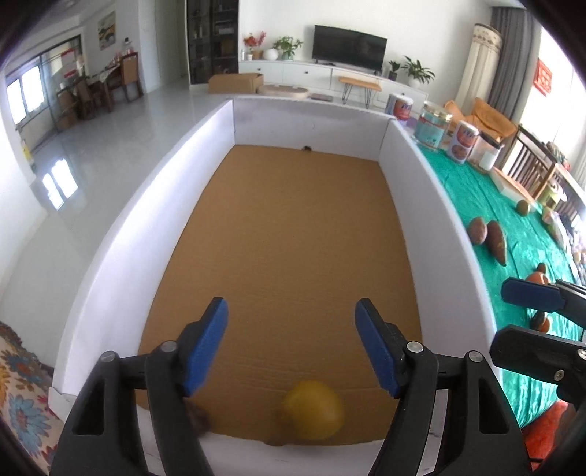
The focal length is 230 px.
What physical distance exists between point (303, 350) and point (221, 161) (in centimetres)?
31.8

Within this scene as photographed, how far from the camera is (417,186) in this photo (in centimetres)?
25.0

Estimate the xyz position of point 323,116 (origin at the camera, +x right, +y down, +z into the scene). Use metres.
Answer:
(0.057, -0.216, 0.344)

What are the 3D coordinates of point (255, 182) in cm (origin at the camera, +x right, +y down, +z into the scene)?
(-5.2, -9.1, 33.3)

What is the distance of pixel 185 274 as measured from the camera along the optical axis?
0.230 m

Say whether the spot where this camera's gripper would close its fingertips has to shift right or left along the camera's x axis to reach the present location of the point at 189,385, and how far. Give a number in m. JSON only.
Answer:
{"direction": "left", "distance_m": 0.034}

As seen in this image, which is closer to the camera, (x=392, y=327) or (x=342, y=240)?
(x=392, y=327)

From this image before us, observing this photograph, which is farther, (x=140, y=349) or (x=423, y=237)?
(x=423, y=237)

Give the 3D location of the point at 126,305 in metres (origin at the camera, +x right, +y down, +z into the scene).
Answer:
(-0.152, 0.058, 0.163)

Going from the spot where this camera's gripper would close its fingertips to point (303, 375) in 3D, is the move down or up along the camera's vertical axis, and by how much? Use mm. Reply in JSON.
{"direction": "down", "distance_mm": 83}

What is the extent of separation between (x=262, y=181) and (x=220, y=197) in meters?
0.069

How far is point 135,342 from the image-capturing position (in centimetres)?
17.0

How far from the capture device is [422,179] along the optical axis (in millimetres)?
238

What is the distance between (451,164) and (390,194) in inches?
12.67

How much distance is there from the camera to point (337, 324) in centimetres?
20.9

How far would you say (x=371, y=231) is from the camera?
28.8cm

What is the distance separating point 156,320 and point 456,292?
0.938 feet

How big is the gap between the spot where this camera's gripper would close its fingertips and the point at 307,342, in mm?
90

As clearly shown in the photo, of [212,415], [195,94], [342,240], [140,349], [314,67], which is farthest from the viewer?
[195,94]

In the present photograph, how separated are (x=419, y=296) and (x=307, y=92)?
2.670m

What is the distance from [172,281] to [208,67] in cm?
334.7

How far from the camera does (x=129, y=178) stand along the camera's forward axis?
1280mm

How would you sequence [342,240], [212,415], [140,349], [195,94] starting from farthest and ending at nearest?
[195,94] → [342,240] → [140,349] → [212,415]

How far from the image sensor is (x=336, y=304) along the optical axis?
0.222 meters

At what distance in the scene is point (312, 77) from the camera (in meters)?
2.190

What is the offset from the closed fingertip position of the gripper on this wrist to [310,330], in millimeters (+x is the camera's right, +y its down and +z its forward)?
(20, 49, 74)

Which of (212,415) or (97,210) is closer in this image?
(212,415)
